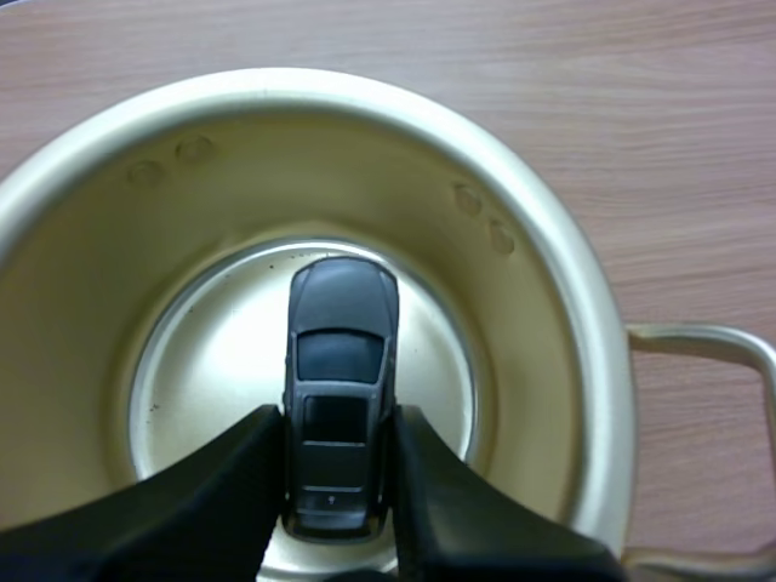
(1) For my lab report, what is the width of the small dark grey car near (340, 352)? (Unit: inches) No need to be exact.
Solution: 1 in
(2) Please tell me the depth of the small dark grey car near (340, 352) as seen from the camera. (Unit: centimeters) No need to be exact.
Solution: 10 cm
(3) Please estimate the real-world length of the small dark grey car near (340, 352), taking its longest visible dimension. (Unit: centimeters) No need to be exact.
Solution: 7 cm
